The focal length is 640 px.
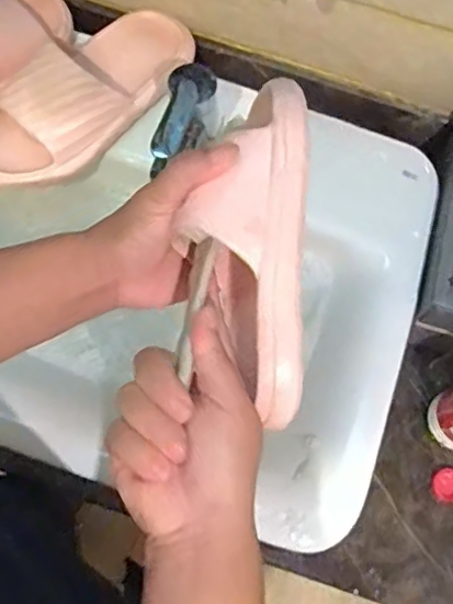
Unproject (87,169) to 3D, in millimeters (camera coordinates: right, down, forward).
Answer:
(-146, -140, 673)

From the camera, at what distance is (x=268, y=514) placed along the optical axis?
577mm

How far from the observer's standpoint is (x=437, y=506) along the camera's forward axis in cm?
68.4

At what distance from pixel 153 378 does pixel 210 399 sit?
3.7cm

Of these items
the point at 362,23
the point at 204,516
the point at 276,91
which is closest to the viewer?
the point at 204,516

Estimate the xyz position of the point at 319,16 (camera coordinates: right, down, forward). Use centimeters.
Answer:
(9.8, -30.1, 65.4)

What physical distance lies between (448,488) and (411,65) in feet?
1.501

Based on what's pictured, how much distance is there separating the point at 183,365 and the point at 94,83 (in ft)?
1.170

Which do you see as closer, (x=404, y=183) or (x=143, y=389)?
(x=143, y=389)

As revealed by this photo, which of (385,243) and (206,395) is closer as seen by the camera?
(206,395)

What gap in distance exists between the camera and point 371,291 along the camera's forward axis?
0.667 meters

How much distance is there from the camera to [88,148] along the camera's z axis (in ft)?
2.145

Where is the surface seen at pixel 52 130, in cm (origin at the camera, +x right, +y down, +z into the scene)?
(-17.1, -16.8, 62.7)

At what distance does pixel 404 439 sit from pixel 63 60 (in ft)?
1.751

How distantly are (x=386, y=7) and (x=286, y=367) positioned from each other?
1.387 ft

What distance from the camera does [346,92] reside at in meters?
0.736

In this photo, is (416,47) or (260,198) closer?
(260,198)

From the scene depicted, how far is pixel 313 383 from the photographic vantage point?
65.2cm

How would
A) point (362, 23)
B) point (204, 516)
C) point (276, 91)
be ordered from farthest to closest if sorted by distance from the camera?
point (362, 23) → point (276, 91) → point (204, 516)

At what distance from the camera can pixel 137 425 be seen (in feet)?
1.182

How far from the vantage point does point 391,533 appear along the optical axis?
0.678 metres

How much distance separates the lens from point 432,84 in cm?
69.6

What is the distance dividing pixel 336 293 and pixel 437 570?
29.4 centimetres
